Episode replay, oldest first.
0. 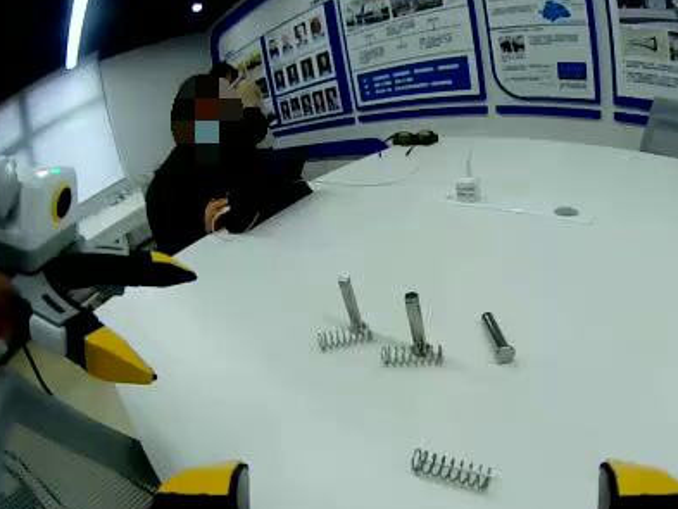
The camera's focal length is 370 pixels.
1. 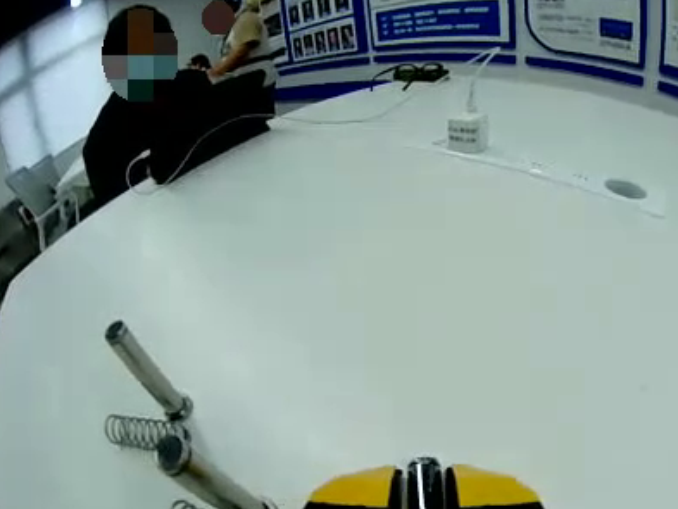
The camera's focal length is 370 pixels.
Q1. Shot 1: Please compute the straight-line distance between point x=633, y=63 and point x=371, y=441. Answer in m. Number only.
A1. 2.08

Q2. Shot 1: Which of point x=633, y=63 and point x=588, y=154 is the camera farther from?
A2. point x=633, y=63

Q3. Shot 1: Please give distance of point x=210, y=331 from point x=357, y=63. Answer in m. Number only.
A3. 3.09

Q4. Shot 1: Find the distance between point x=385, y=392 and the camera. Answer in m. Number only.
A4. 0.15

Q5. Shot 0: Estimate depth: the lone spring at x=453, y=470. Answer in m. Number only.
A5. 0.19

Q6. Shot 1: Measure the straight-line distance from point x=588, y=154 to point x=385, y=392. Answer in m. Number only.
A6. 0.36

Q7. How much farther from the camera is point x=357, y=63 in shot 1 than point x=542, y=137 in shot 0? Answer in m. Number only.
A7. 0.83

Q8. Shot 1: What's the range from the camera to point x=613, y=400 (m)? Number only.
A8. 0.11

